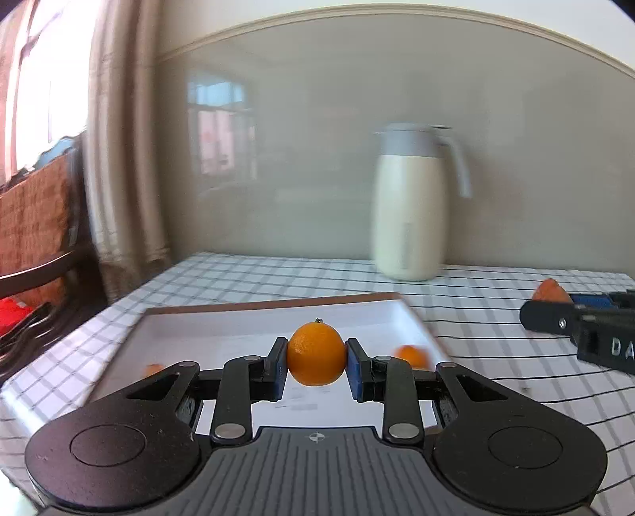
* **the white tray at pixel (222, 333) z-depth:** 35.9 cm
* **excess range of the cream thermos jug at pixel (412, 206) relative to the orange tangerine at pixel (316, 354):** 32.7 cm
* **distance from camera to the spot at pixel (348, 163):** 57.5 cm
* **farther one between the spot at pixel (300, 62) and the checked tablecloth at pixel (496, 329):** The spot at pixel (300, 62)
